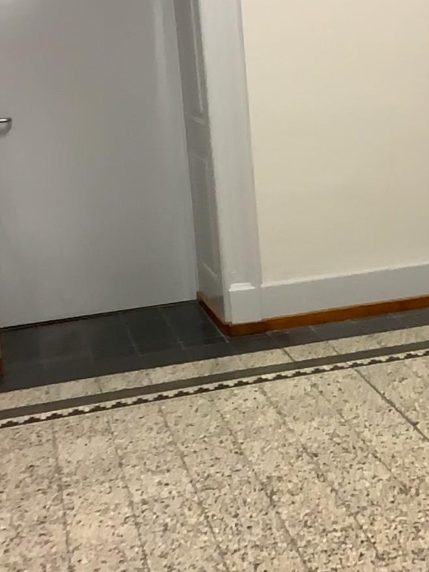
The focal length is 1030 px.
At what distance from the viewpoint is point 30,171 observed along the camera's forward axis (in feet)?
16.5

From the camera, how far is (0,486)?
3.45 m

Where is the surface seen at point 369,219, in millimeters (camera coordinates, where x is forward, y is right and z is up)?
(4829, 734, 312)

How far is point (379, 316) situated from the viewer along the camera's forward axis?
192 inches

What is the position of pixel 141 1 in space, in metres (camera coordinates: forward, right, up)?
(4.95, -0.35, 1.38)

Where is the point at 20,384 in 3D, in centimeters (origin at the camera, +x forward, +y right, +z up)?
(436, -80, -40)

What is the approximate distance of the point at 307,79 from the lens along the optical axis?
4623mm

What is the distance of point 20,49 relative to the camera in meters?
4.94

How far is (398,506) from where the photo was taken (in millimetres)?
3056

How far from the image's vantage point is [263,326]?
15.7ft

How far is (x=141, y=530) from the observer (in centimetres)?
308

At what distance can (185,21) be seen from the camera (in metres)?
4.87
